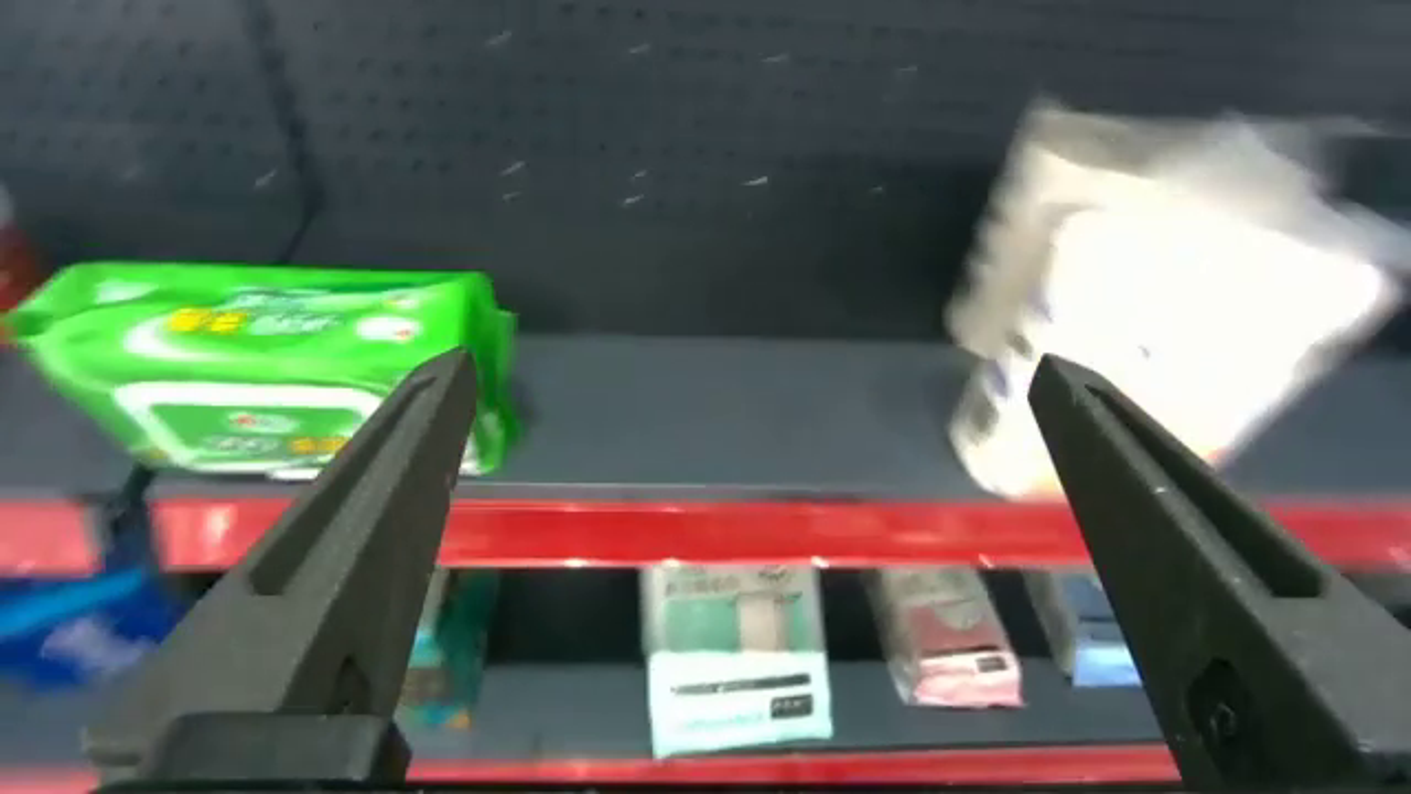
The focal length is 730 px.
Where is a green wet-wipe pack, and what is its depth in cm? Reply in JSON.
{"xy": [232, 362], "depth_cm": 31.7}
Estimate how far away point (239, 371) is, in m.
0.32
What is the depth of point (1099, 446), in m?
0.11
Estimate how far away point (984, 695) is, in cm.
73.1
